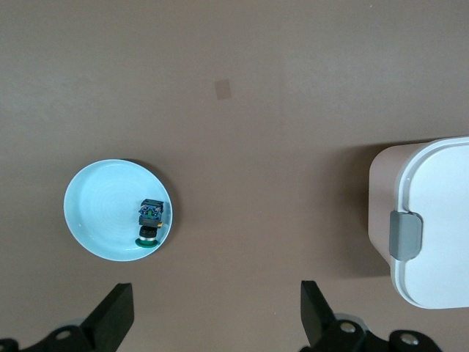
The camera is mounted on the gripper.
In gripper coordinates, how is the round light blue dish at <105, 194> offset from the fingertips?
22.1 cm to the left, 0.6 cm up, 33.2 cm forward
